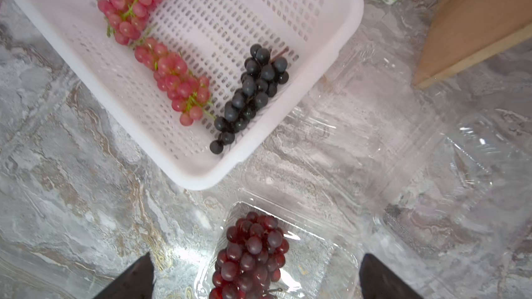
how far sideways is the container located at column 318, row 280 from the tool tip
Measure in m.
Centering the tool tip on the container located at column 318, row 280 calls for a sideways translation of 0.091 metres to the right.

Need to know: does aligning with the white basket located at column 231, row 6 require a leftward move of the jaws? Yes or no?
Yes.

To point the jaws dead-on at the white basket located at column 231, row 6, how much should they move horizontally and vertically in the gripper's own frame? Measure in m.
To center the white basket located at column 231, row 6 on the tool axis, the gripper moves 0.037 metres to the left and 0.124 metres up.

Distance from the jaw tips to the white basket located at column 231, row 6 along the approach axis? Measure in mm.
The white basket located at column 231, row 6 lies ahead of the gripper tips, along the gripper axis, by 323 millimetres.

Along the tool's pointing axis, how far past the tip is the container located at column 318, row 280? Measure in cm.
Counting only the direction the gripper points, the container located at column 318, row 280 is ahead of the jaw tips by 12.6 centimetres.

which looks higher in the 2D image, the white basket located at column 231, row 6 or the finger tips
In the 2D image, the white basket located at column 231, row 6 appears higher than the finger tips.

